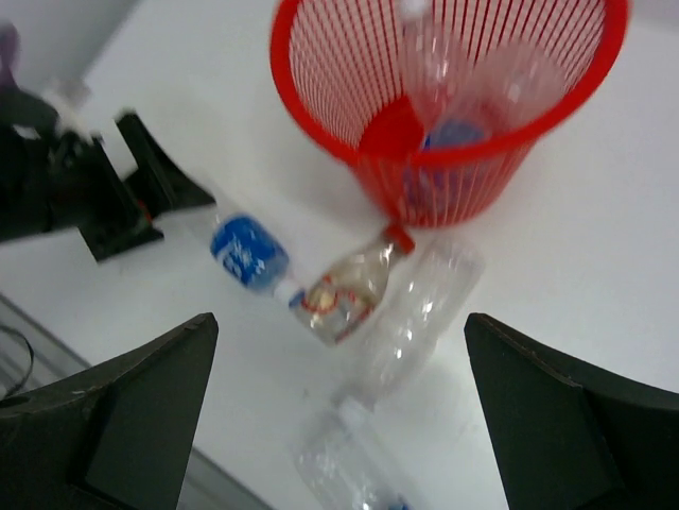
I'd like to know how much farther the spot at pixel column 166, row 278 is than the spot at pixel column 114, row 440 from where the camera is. 0.444 m
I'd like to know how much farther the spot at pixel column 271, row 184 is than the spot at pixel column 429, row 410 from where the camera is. 0.106 m
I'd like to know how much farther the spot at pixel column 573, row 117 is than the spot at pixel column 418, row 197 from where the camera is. 0.107 m
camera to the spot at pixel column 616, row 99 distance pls 0.479 m
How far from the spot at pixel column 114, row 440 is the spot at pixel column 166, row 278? 0.479 m
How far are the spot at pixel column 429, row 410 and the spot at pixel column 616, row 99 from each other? 0.414 m
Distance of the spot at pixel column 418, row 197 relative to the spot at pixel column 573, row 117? 0.253 m
